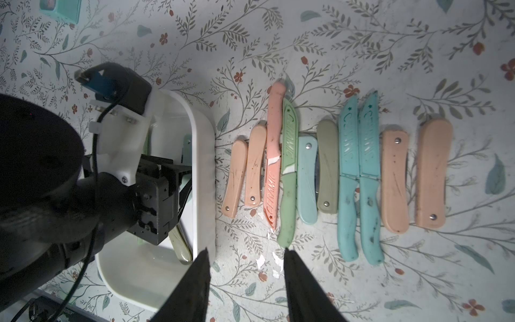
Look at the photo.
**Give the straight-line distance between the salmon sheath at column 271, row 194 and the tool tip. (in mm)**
About 135 mm

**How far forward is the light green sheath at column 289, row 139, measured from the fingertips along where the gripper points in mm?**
About 143 mm

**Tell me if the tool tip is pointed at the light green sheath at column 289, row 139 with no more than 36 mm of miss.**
No

